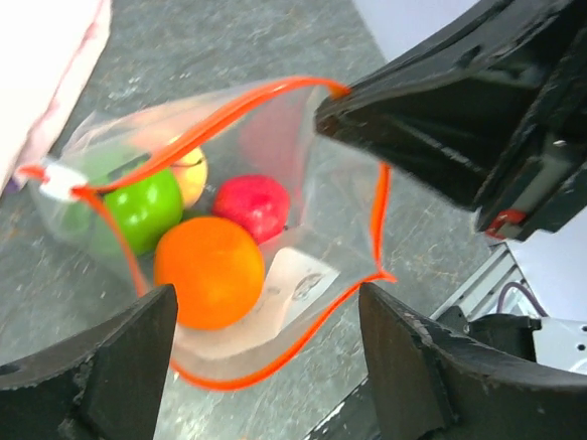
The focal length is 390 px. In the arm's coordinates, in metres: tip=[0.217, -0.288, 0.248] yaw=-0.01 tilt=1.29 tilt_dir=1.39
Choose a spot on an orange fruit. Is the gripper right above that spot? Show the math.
Orange fruit: at (210, 259)
Where the gripper would land: (132, 348)
Offset right in the image ≈ 0.016 m
Offset up in the image ≈ 0.044 m
Image right, in the arm's axes = (cos(yaw), sin(yaw)) = (cos(-0.01), sin(-0.01)) = (1.000, -0.010)
Image up, in the arm's axes = (-sin(yaw), cos(yaw)) = (0.010, 1.000)
Move = offset right × image right + offset up × image up = 0.016 × (1.000, -0.010) + 0.044 × (0.010, 1.000) = (0.016, 0.044) m
New position = tip + move = (0.217, -0.288) + (0.016, 0.044) = (0.233, -0.244) m
Length of the move = √(0.016² + 0.044²) = 0.047 m
Lined up (within 0.02 m)? 0.047 ≥ 0.02, so no
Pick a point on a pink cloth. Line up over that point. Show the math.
Pink cloth: at (20, 57)
Where the gripper would land: (132, 348)
Offset right in the image ≈ -0.128 m
Offset up in the image ≈ 0.234 m
Image right, in the arm's axes = (cos(yaw), sin(yaw)) = (cos(-0.01), sin(-0.01)) = (1.000, -0.010)
Image up, in the arm's axes = (-sin(yaw), cos(yaw)) = (0.010, 1.000)
Move = offset right × image right + offset up × image up = -0.128 × (1.000, -0.010) + 0.234 × (0.010, 1.000) = (-0.126, 0.235) m
New position = tip + move = (0.217, -0.288) + (-0.126, 0.235) = (0.091, -0.053) m
Length of the move = √((-0.126)² + 0.235²) = 0.267 m
Lined up already (within 0.02 m)? 0.267 ≥ 0.02, so no
